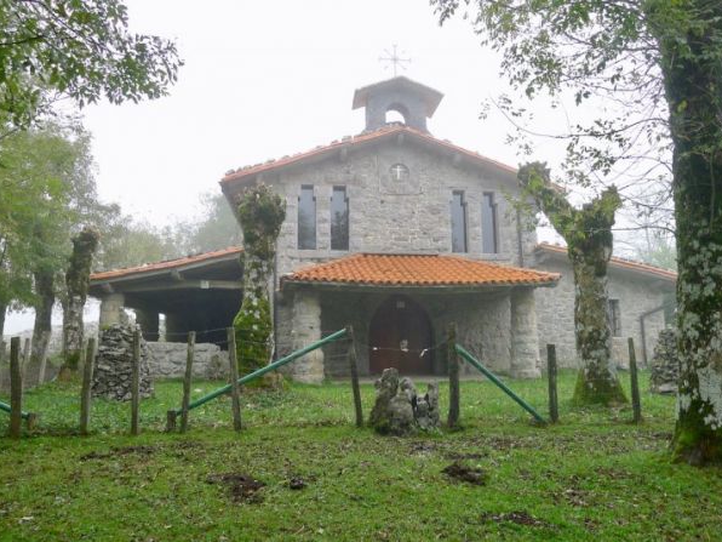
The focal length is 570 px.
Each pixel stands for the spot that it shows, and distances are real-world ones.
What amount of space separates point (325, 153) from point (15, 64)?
1291cm

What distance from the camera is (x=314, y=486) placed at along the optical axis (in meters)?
5.25

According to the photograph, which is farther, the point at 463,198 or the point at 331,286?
the point at 463,198

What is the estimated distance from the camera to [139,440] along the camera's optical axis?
23.8ft

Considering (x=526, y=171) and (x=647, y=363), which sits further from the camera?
(x=647, y=363)

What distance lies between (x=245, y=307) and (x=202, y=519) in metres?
7.12

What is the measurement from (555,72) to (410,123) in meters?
14.3

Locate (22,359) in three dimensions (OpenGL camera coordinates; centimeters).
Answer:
(-775, -203, -1323)

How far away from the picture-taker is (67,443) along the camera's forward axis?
713 cm

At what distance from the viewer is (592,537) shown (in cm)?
409

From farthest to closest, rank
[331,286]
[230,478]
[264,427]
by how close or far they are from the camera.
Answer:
1. [331,286]
2. [264,427]
3. [230,478]

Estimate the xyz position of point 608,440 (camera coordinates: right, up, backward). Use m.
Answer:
(3.17, -2.17, -7.14)

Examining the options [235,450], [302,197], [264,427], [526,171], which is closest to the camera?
[235,450]

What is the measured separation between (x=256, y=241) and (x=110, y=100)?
539cm

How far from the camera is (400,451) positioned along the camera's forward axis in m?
6.58

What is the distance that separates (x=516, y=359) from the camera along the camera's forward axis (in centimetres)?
1521

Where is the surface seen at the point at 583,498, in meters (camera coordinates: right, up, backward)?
(1.94, -1.99, -4.89)

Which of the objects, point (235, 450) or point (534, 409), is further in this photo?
point (534, 409)

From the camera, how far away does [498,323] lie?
16565mm

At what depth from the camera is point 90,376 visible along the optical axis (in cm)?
760

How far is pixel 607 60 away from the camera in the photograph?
6.14 meters

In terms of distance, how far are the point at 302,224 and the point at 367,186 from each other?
2.38 meters

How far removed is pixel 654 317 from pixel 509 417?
1237cm
